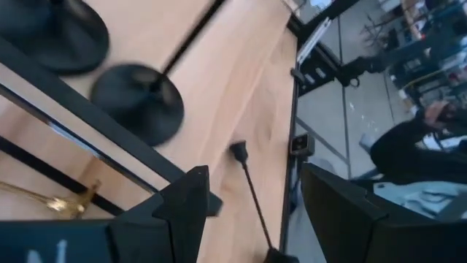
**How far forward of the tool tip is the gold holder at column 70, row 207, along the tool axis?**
Something like 9.0cm.

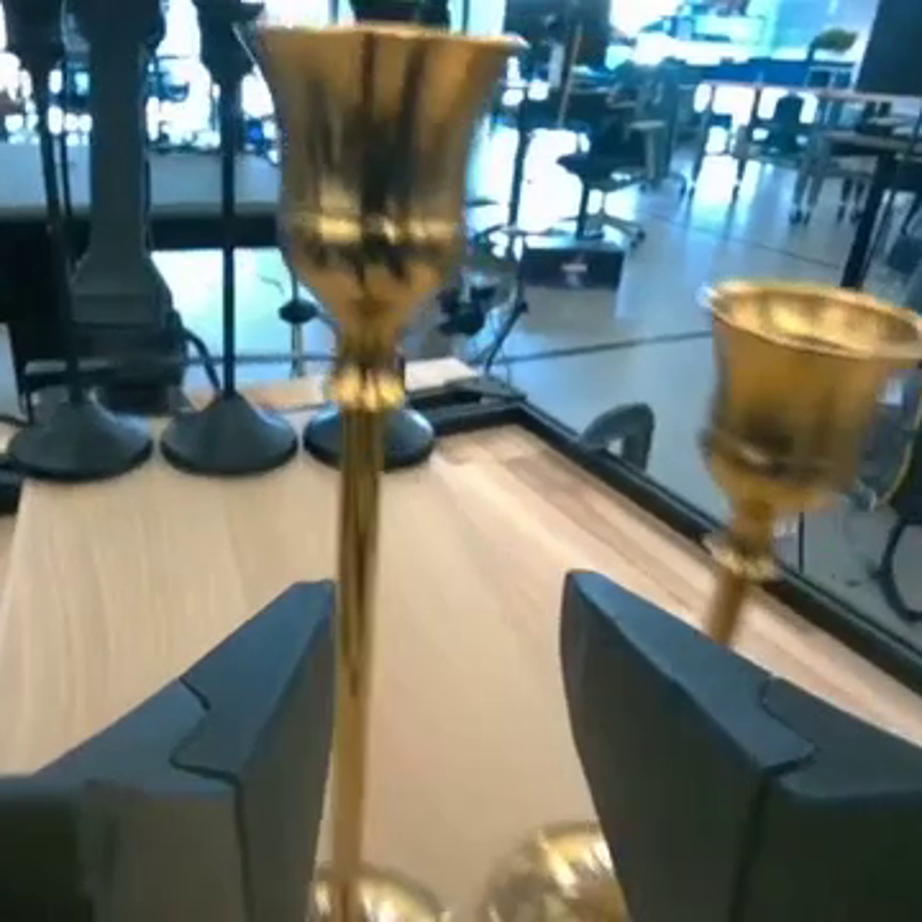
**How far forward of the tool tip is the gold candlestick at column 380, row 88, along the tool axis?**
Something like 0.6cm.

